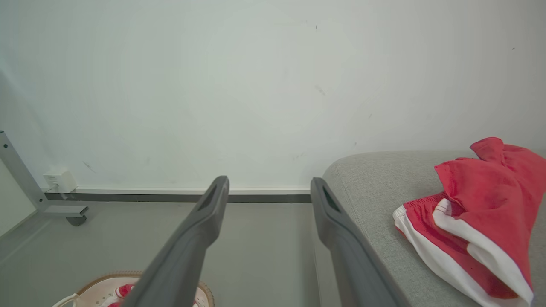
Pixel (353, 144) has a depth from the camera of 69.5 cm.
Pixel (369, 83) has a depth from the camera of 59.6 cm.
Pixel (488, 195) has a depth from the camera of 20.6 cm.
